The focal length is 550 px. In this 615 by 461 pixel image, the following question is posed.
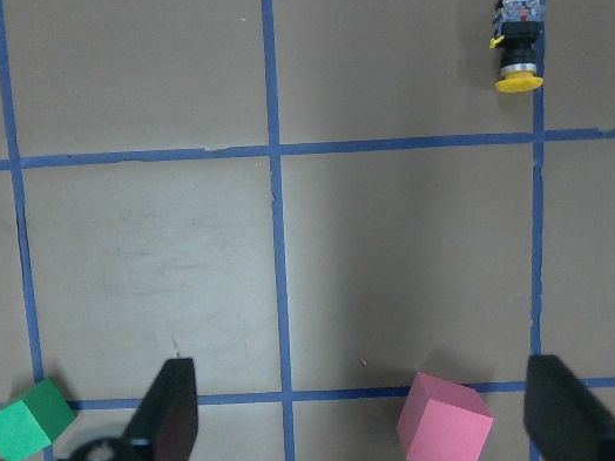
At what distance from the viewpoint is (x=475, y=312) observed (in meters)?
0.513

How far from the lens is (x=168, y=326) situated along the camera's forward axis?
1.714 ft

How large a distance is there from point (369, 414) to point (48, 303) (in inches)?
12.69

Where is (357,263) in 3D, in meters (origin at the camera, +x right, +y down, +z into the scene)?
(0.046, 0.031, 0.510)

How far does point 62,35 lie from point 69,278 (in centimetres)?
21.9

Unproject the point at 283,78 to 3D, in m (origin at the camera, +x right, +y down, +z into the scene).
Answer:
(-0.021, -0.136, 0.491)

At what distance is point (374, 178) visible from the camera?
50.0 centimetres

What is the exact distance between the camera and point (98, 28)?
489 mm

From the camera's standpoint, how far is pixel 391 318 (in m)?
0.515

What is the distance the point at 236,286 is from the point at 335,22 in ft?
0.834

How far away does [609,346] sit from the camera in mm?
514

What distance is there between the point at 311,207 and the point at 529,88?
0.710 ft

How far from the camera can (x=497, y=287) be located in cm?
51.0

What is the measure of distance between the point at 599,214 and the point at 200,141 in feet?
1.218

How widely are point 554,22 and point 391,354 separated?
0.334 m

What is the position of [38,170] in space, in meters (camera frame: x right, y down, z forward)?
(-0.246, -0.055, 0.507)

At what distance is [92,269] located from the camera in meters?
0.517

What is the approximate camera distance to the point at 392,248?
50.7 cm
